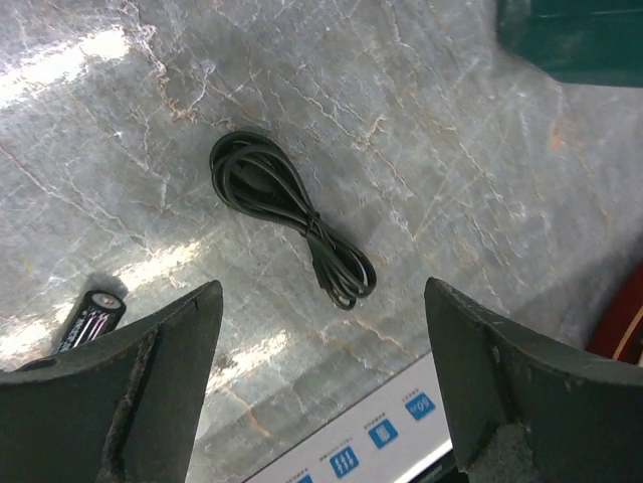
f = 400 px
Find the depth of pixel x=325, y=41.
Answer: ~179 mm
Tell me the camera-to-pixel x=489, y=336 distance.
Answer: ~93 mm
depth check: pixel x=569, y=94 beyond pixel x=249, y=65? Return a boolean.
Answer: True
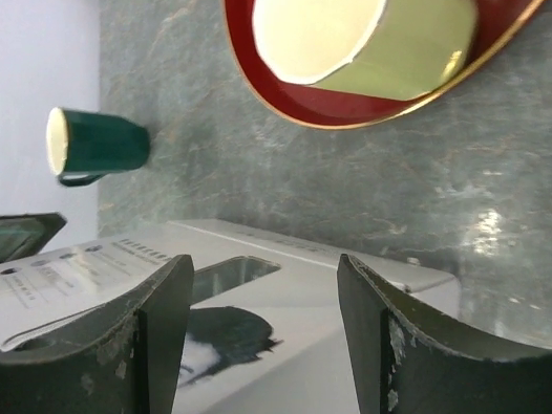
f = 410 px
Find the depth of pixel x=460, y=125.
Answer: ~254 mm
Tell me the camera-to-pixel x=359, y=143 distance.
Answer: ~309 mm
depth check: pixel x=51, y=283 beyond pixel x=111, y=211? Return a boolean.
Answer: False
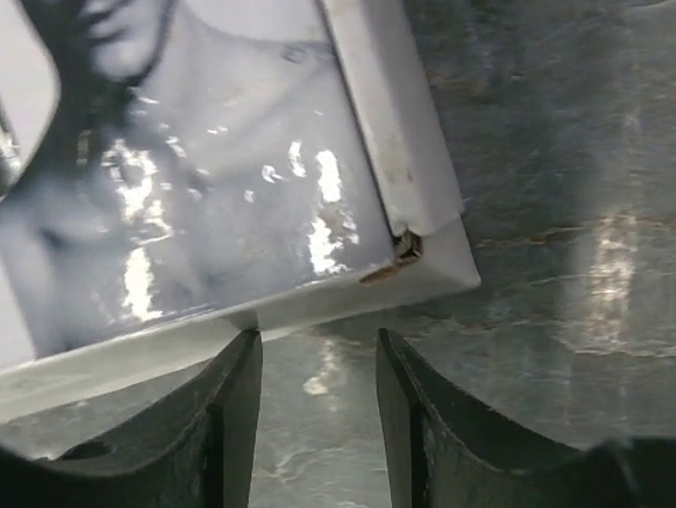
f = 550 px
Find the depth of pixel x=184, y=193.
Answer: ~107 mm
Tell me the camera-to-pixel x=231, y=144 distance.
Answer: ~103 mm
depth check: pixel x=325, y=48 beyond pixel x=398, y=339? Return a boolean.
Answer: False
